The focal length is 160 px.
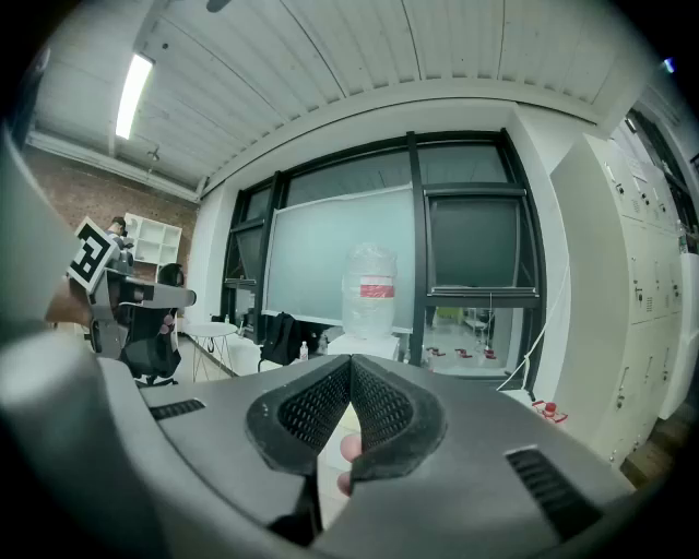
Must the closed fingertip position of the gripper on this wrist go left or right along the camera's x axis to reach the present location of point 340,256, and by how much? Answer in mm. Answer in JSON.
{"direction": "left", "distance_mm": 90}

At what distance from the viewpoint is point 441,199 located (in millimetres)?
1160

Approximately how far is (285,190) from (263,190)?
555 millimetres

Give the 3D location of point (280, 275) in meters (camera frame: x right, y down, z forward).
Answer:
(-0.790, 0.029, 1.766)

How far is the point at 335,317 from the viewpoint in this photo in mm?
1452

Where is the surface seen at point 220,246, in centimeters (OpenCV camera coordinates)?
(-196.6, -40.5, 209.7)

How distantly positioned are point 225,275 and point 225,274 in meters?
0.017

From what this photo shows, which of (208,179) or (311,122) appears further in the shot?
(208,179)

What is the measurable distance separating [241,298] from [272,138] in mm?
2166

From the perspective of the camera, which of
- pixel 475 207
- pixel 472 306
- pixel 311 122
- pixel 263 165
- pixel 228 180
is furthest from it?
pixel 228 180

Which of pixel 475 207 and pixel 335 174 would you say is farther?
pixel 335 174

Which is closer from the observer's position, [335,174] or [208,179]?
[335,174]

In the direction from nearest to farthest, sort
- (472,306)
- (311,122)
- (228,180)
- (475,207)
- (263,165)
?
1. (472,306)
2. (475,207)
3. (311,122)
4. (263,165)
5. (228,180)

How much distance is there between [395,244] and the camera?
4.300 feet

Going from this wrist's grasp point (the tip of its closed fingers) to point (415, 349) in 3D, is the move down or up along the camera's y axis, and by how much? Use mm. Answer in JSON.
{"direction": "down", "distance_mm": 493}

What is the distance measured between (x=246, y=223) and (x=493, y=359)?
133.02 inches

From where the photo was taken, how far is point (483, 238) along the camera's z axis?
3.578ft

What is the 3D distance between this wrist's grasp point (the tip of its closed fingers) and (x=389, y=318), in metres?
0.684

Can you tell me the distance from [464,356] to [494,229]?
1165 mm

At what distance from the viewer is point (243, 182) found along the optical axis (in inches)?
83.70

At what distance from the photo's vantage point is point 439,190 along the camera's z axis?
43.68 inches

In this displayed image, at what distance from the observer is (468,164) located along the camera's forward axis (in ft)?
3.865

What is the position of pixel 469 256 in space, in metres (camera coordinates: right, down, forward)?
(0.920, -0.133, 1.127)

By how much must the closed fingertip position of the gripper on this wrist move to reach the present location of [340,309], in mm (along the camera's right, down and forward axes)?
(-88, 271, 1339)

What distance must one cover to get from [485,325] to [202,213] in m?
4.469

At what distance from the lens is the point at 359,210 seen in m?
1.464

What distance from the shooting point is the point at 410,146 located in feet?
4.104
